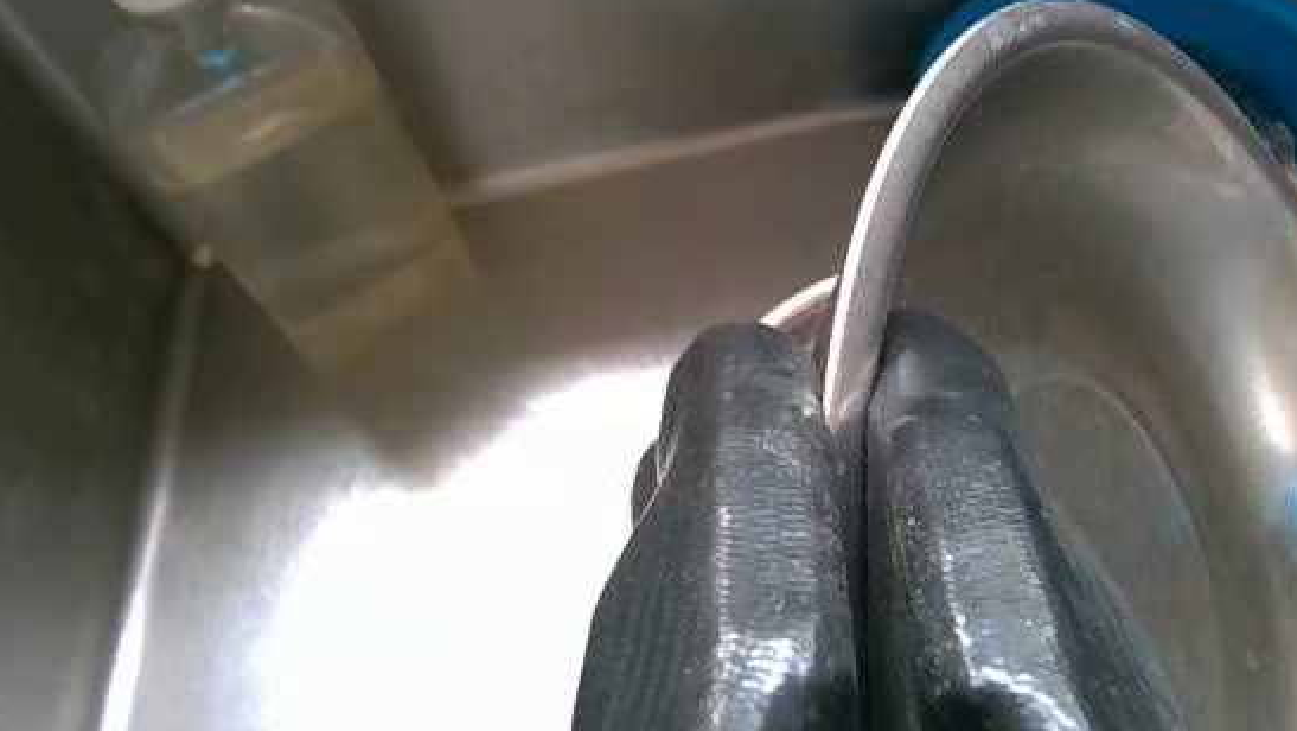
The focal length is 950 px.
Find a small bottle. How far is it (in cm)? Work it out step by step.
Position in the image: (266, 150)
Edge pixels: (163, 192), (360, 35)
Size in pixels = √((360 - 163)² + (192 - 35)²) = 252 px
Actual size ≈ 7.5 cm
Depth = focal length · actual size / size in pixels = 950 · 7.5 / 252 = 28.3 cm
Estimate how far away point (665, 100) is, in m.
0.385
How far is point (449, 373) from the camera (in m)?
0.351
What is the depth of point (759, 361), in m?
0.081
